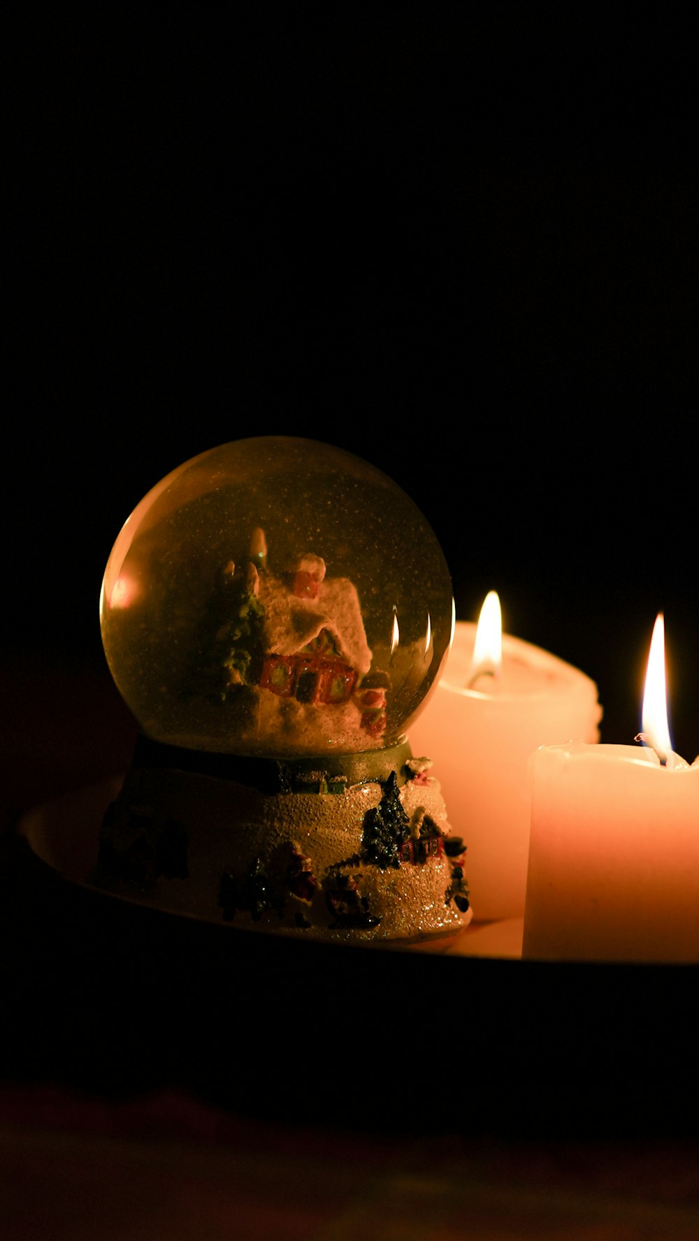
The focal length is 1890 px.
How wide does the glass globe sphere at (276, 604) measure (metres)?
Looks like 0.065 metres.
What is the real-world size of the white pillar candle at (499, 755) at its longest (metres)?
I make the white pillar candle at (499, 755) about 0.057 metres.
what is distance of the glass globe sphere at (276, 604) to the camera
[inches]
It's roughly 13.5 inches from the lens.
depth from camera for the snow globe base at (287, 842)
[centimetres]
33.7 centimetres, roughly.
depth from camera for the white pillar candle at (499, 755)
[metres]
I'd estimate 0.380 metres.
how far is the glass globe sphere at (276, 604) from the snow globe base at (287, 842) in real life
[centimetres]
Around 4.3 centimetres.
